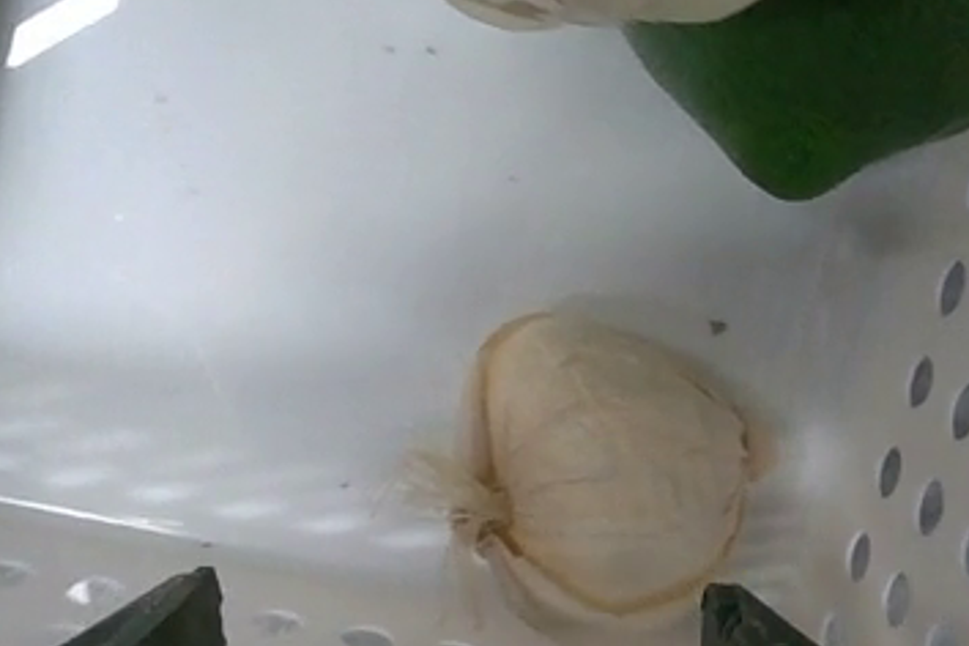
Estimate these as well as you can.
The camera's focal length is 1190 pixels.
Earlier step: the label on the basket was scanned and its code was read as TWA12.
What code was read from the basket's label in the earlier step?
The code read from the label was TWA12.
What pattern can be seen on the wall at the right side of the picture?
The wall has rows of oval-looking holes.
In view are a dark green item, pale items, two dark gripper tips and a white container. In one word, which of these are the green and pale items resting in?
Container
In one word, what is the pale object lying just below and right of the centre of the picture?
Garlic
What width must the gripper clear to close on the garlic bulb near (606, 469), in cm? Return JSON.
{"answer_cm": 5.3}
Checking: how far is the dark green vegetable near (921, 36) from the garlic bulb near (606, 469), in cm? Return JSON.
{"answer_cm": 8.7}
